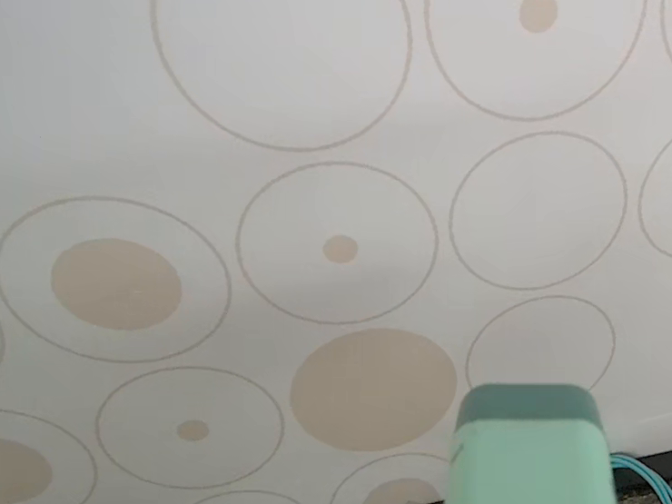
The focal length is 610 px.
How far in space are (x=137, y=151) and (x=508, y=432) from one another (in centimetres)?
25.8

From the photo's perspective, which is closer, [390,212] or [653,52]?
[653,52]

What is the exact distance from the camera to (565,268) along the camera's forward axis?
0.352m

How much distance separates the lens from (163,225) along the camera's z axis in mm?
343

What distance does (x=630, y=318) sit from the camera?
0.375 m

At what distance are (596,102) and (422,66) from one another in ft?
0.298

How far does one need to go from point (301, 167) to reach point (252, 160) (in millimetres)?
22

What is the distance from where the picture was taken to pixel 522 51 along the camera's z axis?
0.898 feet

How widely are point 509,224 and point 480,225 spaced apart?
0.017 m

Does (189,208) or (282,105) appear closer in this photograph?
(282,105)

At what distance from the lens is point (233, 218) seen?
33.9cm

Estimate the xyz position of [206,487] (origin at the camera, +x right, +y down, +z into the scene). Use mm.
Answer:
(-78, 146, 463)

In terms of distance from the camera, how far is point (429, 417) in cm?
42.7

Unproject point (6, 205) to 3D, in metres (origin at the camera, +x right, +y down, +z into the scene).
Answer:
(-0.142, -0.021, 0.339)

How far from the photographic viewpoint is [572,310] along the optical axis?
37.1 cm

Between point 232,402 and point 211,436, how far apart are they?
3.1 cm

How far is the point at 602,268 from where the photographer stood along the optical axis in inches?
13.82

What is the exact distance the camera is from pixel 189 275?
1.186 ft

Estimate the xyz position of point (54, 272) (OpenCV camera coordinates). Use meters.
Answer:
(-0.131, 0.008, 0.362)

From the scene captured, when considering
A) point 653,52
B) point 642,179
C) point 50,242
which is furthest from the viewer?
point 50,242

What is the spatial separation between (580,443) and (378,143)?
23.1cm

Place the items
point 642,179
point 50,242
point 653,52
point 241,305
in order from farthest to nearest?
point 241,305 > point 50,242 > point 642,179 > point 653,52

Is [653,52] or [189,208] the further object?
[189,208]
